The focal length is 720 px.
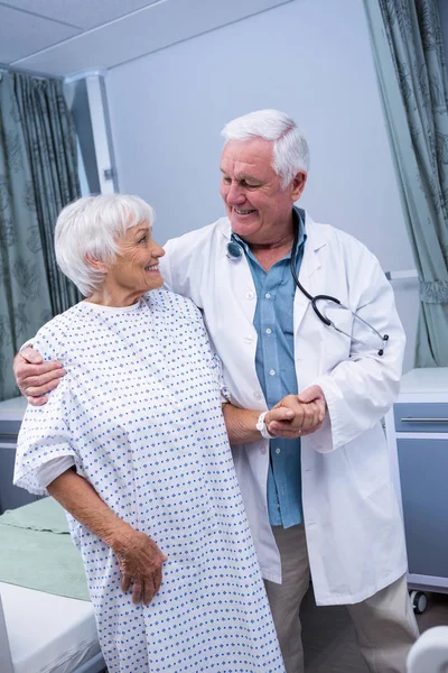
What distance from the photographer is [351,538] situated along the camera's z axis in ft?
5.49

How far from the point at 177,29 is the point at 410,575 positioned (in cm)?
260

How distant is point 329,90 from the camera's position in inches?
126

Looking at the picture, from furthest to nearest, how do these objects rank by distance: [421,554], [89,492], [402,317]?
[402,317] > [421,554] > [89,492]

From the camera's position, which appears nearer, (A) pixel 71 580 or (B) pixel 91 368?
(B) pixel 91 368

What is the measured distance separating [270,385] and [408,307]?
1.65 metres

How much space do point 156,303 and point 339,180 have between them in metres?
1.81

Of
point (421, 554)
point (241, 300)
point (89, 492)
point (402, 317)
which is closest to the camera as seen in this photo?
point (89, 492)

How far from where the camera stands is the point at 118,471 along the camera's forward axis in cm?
147

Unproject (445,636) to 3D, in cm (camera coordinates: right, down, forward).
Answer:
(25, 33, 80)

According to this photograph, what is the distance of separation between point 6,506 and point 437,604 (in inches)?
81.5

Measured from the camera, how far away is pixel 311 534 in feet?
5.49

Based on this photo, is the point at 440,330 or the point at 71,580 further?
the point at 440,330

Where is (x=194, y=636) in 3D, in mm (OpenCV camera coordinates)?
(-63, 638, 1537)

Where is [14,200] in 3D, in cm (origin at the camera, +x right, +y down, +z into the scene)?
(-109, -71, 374)

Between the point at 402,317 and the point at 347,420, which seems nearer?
the point at 347,420

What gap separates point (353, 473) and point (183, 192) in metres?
2.38

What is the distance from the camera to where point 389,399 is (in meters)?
1.67

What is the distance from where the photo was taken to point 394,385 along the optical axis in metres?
1.67

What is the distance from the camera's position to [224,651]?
1581 millimetres

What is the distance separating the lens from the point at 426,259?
9.45 ft

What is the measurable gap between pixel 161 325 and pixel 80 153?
2779 mm

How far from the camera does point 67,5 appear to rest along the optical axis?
9.54ft
